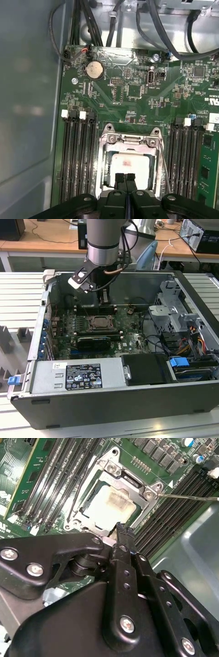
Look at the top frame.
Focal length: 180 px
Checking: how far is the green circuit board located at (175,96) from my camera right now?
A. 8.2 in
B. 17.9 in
A. 8.2 in

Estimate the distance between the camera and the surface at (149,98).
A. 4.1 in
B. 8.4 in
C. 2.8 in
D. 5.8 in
B. 8.4 in

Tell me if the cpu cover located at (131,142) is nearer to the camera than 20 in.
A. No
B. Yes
B. Yes

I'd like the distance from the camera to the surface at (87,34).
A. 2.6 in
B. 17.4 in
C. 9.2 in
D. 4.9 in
C. 9.2 in

